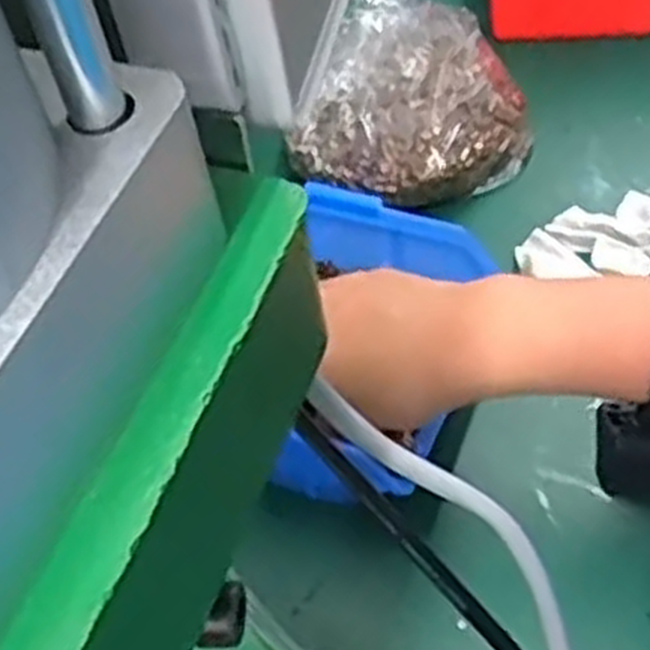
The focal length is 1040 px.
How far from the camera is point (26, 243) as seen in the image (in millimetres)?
112

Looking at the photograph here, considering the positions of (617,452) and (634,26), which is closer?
(617,452)

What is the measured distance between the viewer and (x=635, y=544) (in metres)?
0.424

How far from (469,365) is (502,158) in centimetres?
23.4

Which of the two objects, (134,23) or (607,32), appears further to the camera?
(607,32)

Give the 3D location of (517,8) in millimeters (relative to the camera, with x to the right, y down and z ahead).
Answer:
(118, -194, 623)

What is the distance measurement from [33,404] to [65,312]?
13mm

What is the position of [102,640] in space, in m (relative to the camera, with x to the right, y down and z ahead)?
(-0.024, 0.034, 0.119)

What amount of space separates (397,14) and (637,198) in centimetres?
15.9

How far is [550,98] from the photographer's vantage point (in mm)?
592

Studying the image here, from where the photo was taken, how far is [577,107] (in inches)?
23.04

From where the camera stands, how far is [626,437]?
1.239ft

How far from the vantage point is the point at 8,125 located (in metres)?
0.110

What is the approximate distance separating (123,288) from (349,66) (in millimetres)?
415

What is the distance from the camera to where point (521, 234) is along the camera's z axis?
20.87 inches

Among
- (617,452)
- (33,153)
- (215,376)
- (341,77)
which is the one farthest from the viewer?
(341,77)

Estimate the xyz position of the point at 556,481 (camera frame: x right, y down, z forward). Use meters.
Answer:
(0.100, 0.067, 0.448)

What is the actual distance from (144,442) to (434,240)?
1.136 ft

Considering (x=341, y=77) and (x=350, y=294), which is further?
(x=341, y=77)

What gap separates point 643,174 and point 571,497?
20.1cm

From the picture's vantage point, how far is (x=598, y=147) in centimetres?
56.8

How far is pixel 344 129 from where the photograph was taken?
1.777ft

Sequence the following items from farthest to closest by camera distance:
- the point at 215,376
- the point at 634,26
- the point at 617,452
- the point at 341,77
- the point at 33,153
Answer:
the point at 634,26 > the point at 341,77 > the point at 617,452 > the point at 215,376 > the point at 33,153
